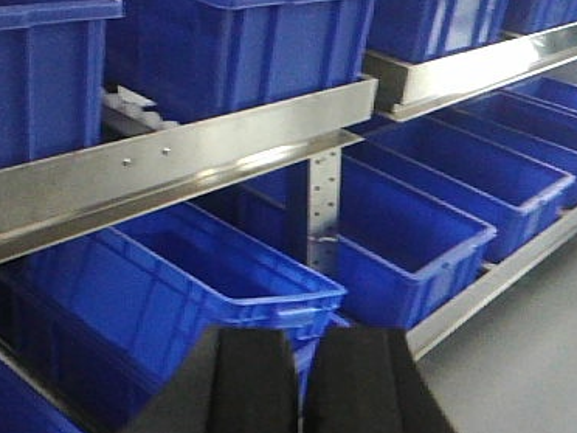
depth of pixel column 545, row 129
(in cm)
The depth is 256.2 cm.

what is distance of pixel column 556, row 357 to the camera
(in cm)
That's 191.7 cm.

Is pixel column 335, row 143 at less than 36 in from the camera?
No.

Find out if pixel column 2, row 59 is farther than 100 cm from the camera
No.

